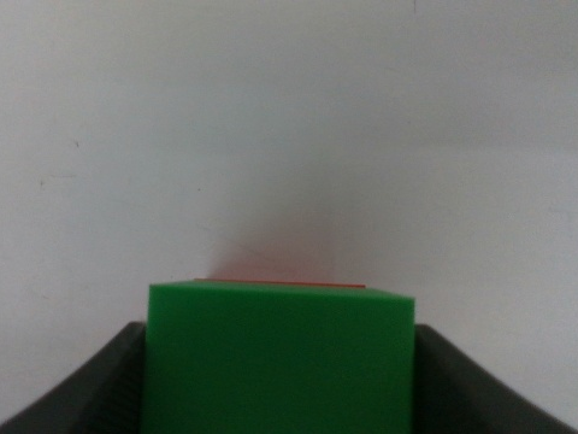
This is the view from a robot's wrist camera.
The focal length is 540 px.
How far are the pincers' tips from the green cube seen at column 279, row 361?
1.8cm
